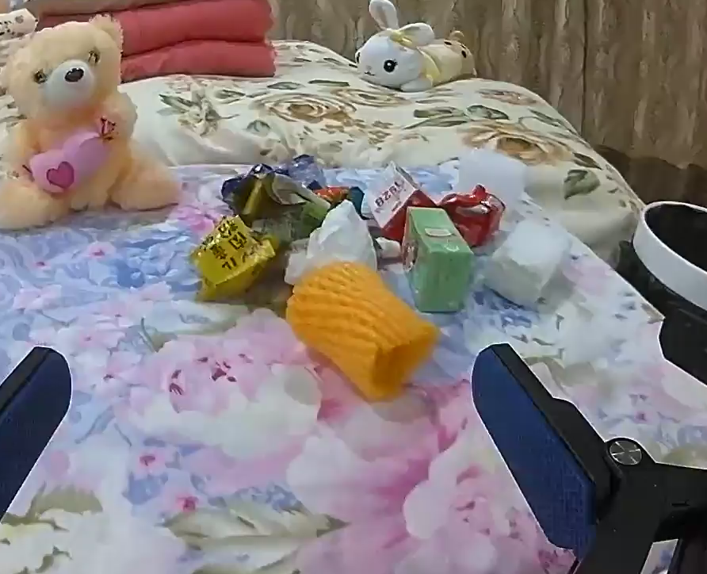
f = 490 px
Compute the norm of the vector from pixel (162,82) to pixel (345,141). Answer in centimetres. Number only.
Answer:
40.8
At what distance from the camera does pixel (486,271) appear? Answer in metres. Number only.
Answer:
0.369
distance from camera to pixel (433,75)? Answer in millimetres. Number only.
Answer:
1010
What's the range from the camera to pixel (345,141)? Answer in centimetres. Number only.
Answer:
69.9
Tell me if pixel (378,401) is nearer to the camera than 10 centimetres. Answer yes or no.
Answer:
no
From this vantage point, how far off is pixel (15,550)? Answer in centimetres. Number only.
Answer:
15.6
